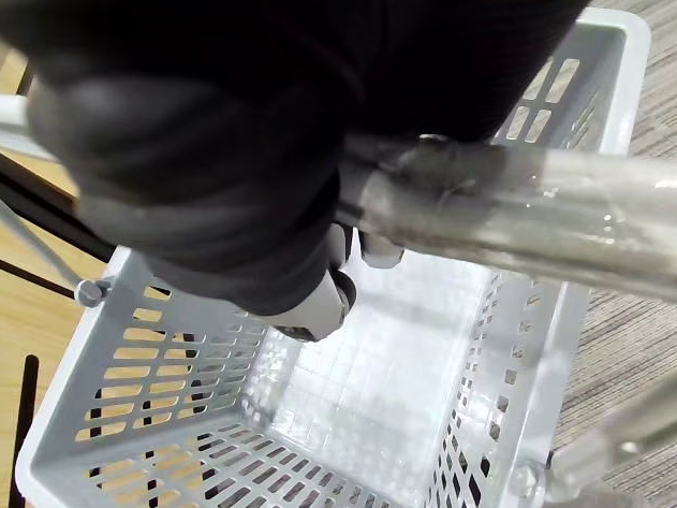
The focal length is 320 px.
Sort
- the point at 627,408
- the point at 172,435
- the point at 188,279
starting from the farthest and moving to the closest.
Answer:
the point at 172,435, the point at 627,408, the point at 188,279

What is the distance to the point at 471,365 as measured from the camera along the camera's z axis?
301 millimetres

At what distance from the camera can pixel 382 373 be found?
356mm

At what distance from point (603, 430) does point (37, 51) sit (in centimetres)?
17.0

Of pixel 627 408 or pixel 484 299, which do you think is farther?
pixel 484 299

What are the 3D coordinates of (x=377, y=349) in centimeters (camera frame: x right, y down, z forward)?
(4.4, 10.8, 36.4)

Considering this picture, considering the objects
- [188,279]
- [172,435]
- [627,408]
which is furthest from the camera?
[172,435]

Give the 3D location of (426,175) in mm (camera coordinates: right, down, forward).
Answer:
(17, -15, 65)

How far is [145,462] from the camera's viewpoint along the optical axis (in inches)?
9.65

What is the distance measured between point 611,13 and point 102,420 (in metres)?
0.42

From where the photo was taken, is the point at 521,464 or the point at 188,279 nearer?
the point at 188,279

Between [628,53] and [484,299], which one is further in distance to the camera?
[484,299]

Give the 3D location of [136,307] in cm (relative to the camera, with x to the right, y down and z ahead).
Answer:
(-15.4, 4.1, 24.1)

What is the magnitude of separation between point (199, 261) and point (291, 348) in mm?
347

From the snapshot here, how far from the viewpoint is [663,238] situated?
49mm

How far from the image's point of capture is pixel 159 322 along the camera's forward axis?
0.26 meters

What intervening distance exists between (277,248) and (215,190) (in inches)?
0.67

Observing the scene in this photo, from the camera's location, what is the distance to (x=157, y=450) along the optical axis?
0.857ft

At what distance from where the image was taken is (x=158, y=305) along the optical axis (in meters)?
0.26

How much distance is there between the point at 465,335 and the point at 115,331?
0.32 m

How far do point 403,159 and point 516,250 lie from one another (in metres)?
0.03

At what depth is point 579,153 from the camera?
5.7 cm

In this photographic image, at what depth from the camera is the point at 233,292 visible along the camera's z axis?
71 mm
